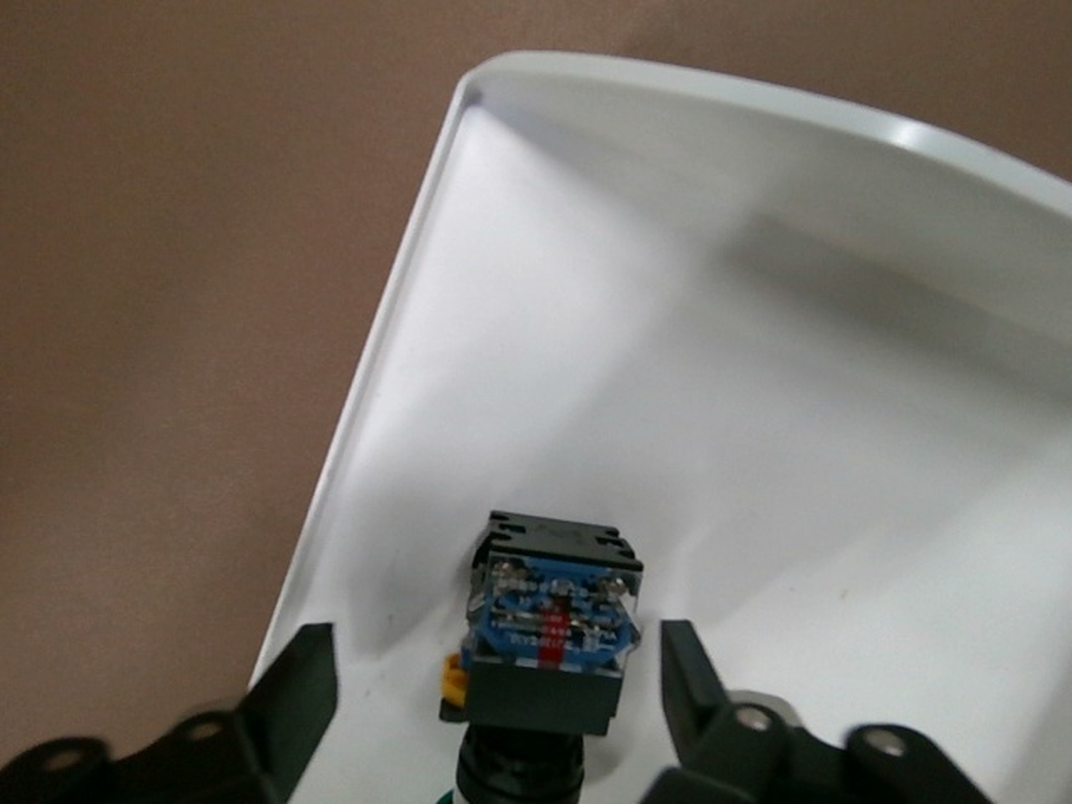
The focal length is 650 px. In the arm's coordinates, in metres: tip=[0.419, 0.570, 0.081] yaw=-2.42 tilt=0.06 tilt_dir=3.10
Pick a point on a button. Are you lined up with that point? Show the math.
Button: at (550, 628)
Where the gripper would land: (497, 640)
Gap right in the image ≈ 0.012 m
Gap up in the image ≈ 0.017 m
Image right, in the arm's axes = (cos(yaw), sin(yaw)) = (cos(-2.42), sin(-2.42)) = (-0.751, -0.661)
Image up, in the arm's axes = (-sin(yaw), cos(yaw)) = (0.661, -0.751)
Move = gap right * image right + gap up * image up = 0.012 * (-0.751, -0.661) + 0.017 * (0.661, -0.751) = (0.002, -0.021) m
Goal = tip + move = (0.419, 0.570) + (0.002, -0.021) = (0.421, 0.549) m
Length of the move = sqrt(0.002^2 + (-0.021)^2) = 0.021 m
Lined up (within 0.02 m)? 0.021 >= 0.02, so no
